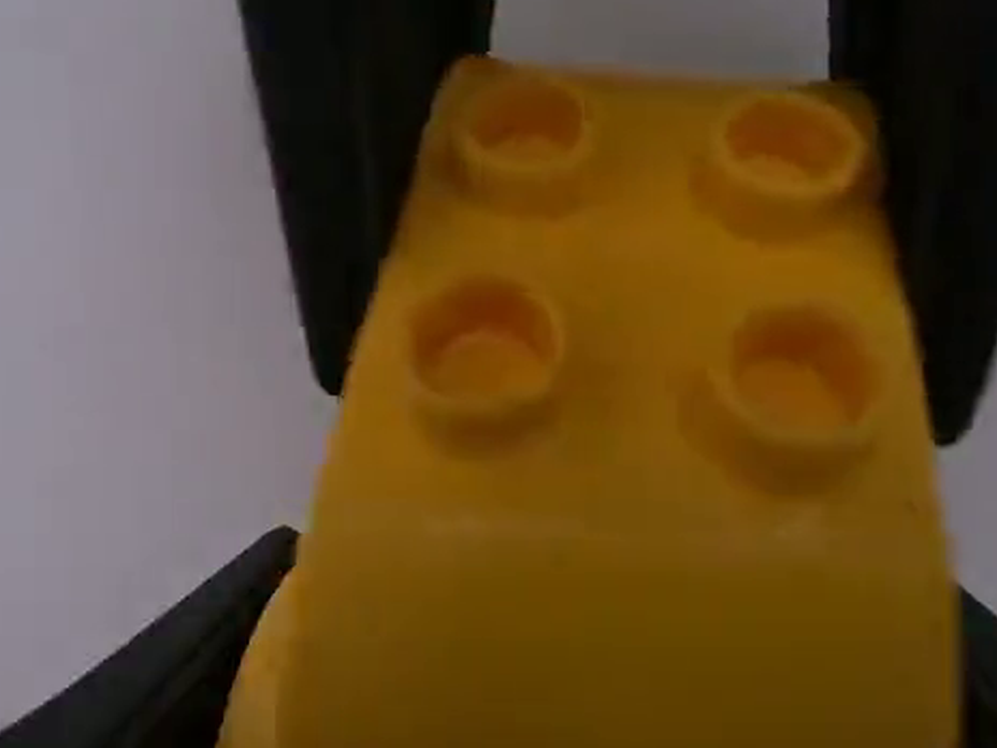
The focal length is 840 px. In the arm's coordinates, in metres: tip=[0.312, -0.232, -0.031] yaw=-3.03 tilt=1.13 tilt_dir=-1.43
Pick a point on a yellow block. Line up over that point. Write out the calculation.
Yellow block: pixel (628, 521)
Spot straight below the gripper: (572, 570)
Gap right in the image: about 0.006 m
Gap up in the image: about -0.016 m, after correcting for the viewing angle (in raw pixels, the point is above the landing spot)
Image right, in the arm's axes = (cos(yaw), sin(yaw)) = (cos(-3.03), sin(-3.03)) = (-0.994, -0.111)
Image up, in the arm's axes = (-sin(yaw), cos(yaw)) = (0.111, -0.994)
Move = gap right * image right + gap up * image up = 0.006 * (-0.994, -0.111) + (-0.016) * (0.111, -0.994) = (-0.008, 0.015) m
New position = tip + move = (0.312, -0.232) + (-0.008, 0.015) = (0.304, -0.217) m
Distance to move = sqrt((-0.008)^2 + 0.015^2) = 0.017 m
Already lined up (within 0.02 m)? 0.017 < 0.02, so yes
